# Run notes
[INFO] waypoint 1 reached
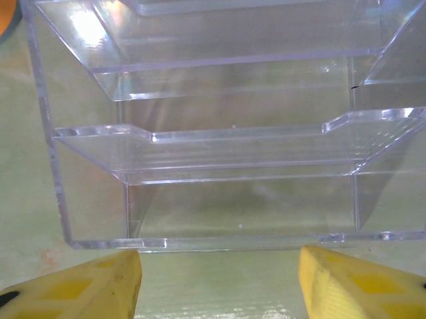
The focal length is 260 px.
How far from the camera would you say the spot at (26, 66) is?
4.8 inches
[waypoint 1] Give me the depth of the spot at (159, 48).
4.7 inches
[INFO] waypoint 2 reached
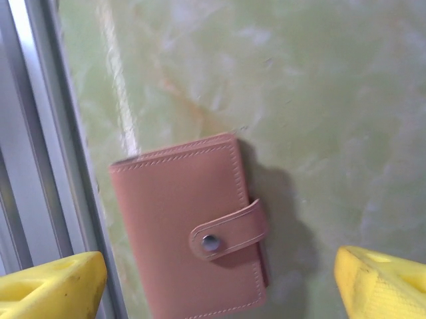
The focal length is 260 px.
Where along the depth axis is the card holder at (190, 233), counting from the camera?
5.9 inches
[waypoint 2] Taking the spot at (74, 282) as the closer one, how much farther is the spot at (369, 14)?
2.8 inches
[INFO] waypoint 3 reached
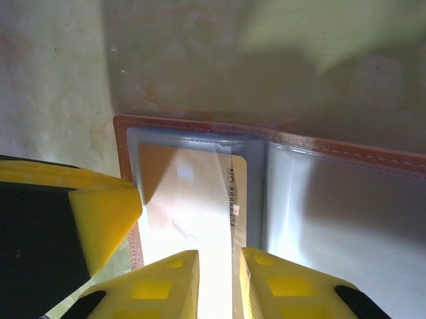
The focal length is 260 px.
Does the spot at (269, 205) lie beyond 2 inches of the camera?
Yes
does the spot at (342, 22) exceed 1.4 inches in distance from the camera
Yes
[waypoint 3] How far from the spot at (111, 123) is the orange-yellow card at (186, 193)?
2.5 inches
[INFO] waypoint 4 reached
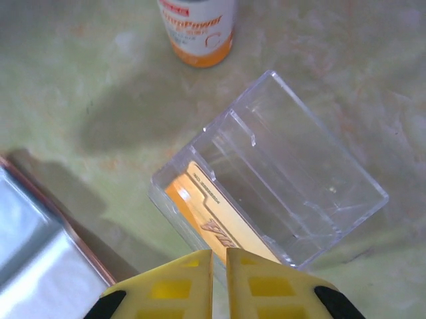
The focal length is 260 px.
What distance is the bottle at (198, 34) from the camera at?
6.6 inches
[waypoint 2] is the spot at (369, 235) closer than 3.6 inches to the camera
No
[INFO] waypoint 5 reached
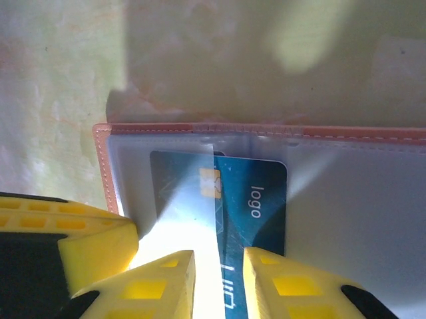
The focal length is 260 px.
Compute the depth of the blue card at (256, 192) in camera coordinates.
3.6 inches
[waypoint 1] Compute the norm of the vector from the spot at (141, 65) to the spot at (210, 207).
2.9 inches
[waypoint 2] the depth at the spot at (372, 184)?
6.4 inches
